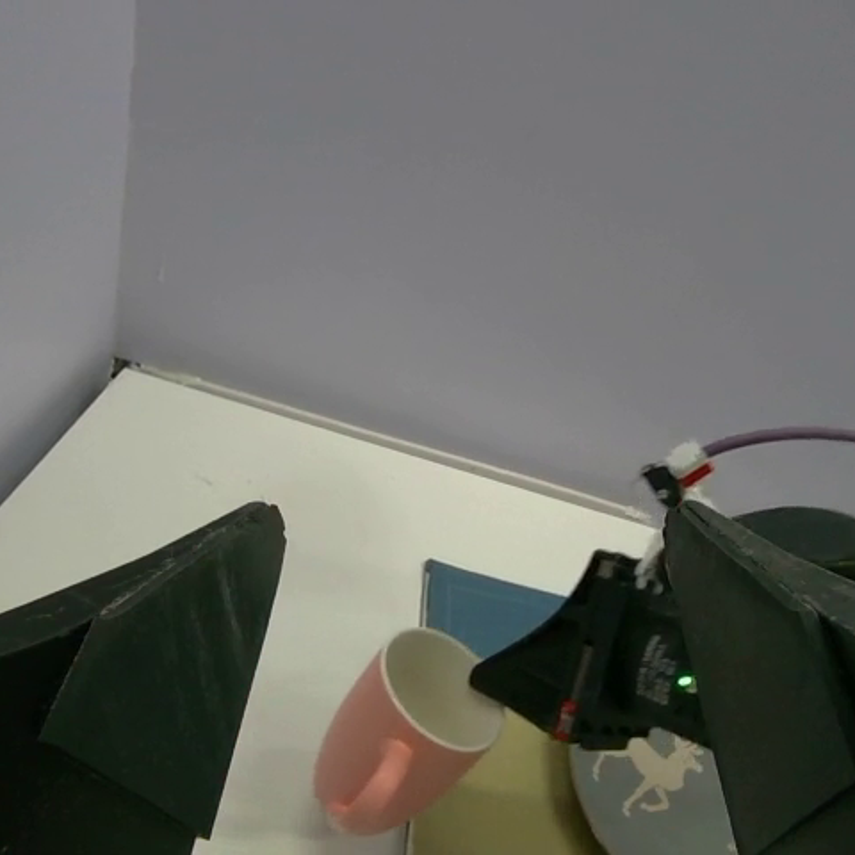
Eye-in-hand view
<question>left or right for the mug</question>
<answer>left</answer>
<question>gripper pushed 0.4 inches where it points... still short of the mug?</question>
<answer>yes</answer>
